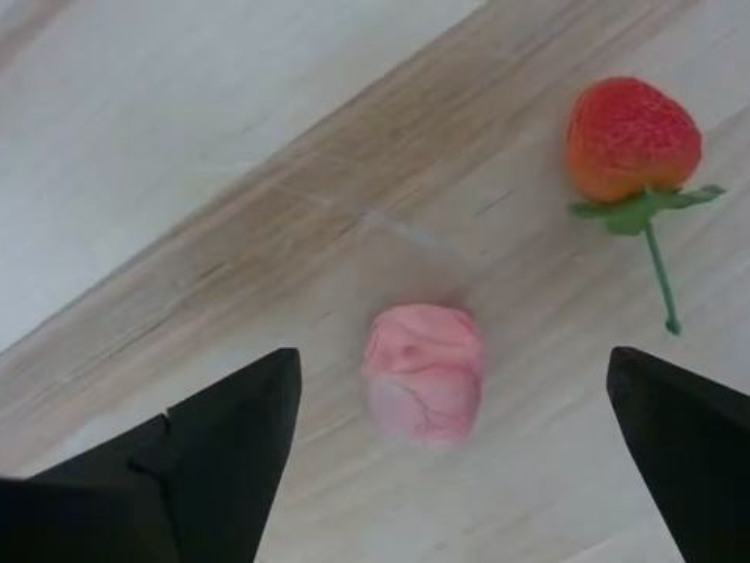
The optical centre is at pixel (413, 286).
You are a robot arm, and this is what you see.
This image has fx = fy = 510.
Prompt: position of the pink ball wrt camera, x forward, y left, z up, units mm?
Response: (103, -3, -14)

